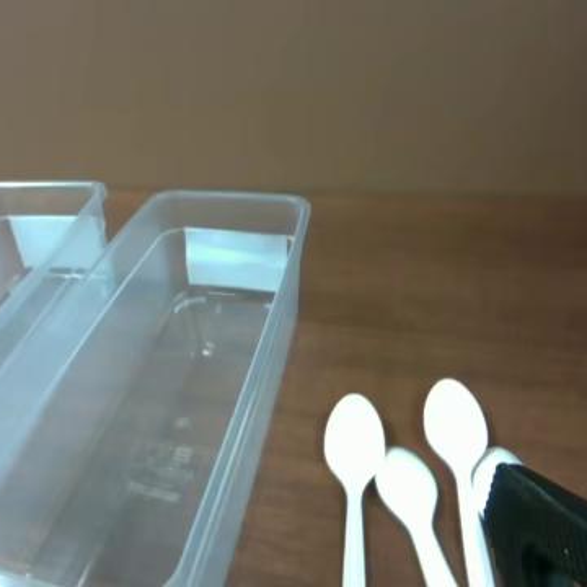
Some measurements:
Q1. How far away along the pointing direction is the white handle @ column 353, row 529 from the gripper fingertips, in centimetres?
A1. approximately 13.9 cm

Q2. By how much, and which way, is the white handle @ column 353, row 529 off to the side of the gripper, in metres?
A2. right by 0.067 m

